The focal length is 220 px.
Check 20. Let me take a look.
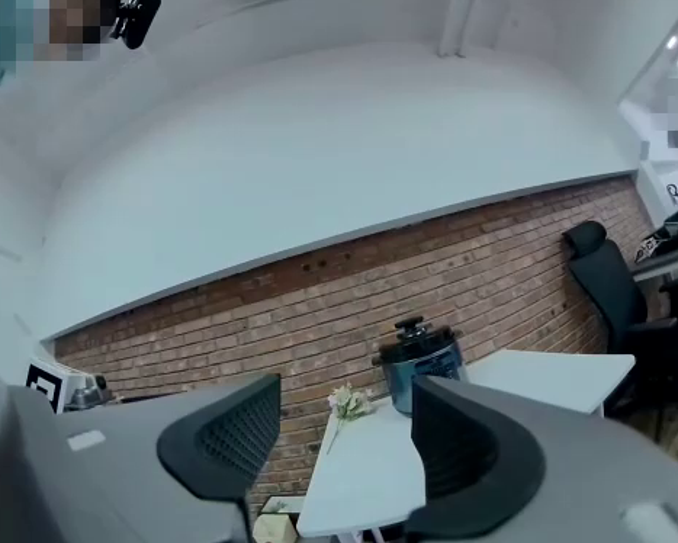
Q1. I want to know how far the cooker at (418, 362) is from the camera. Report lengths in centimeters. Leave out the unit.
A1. 54.6

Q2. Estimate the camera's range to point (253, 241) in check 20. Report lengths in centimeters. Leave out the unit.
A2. 88.6

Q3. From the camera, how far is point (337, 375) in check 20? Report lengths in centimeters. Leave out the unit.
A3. 85.5

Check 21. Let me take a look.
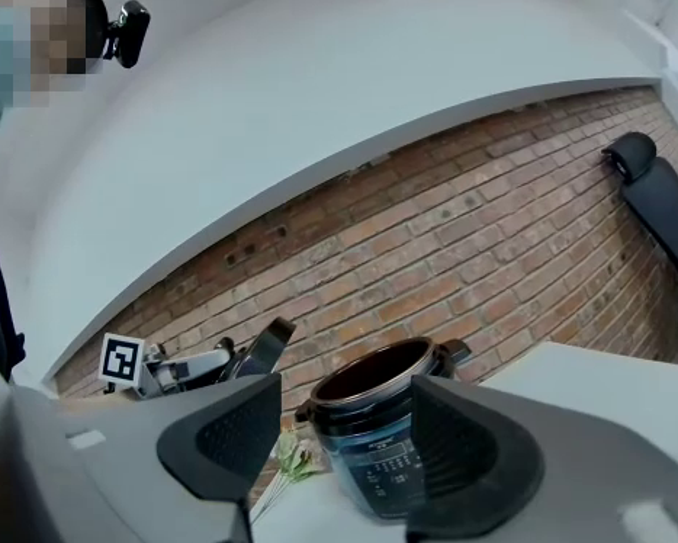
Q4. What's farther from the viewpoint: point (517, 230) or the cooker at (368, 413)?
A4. point (517, 230)

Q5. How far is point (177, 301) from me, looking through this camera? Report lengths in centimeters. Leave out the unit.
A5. 69.3

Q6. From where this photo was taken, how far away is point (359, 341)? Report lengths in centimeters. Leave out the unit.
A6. 56.1

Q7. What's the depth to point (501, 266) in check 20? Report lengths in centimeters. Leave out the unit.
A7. 92.9

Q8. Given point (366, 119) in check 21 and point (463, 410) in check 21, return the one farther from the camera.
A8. point (366, 119) in check 21

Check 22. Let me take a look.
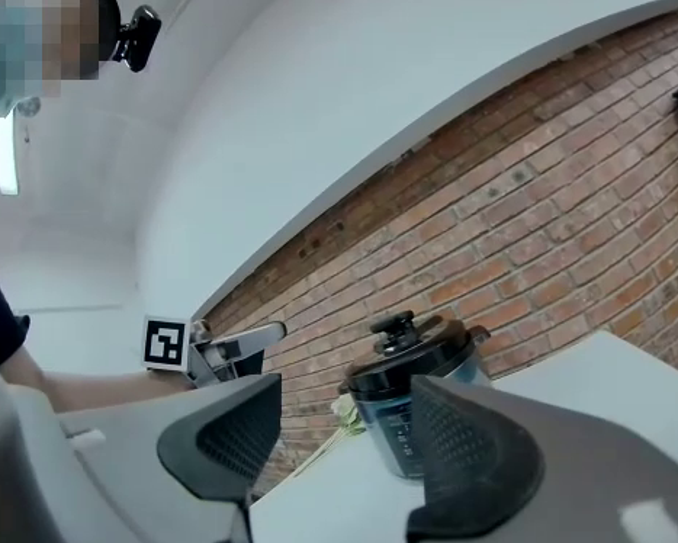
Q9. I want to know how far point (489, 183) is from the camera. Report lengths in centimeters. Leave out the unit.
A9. 49.7

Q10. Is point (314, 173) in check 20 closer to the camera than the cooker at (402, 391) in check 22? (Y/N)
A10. N.

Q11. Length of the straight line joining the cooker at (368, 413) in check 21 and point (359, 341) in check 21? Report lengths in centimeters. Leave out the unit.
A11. 33.2

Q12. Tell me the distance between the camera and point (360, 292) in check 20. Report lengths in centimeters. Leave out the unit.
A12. 94.5

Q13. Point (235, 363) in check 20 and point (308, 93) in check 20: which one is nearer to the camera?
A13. point (235, 363) in check 20

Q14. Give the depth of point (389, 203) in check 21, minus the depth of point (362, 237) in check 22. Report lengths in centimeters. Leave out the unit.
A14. -10.4

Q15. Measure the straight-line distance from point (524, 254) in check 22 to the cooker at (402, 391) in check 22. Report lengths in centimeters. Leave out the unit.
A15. 46.3

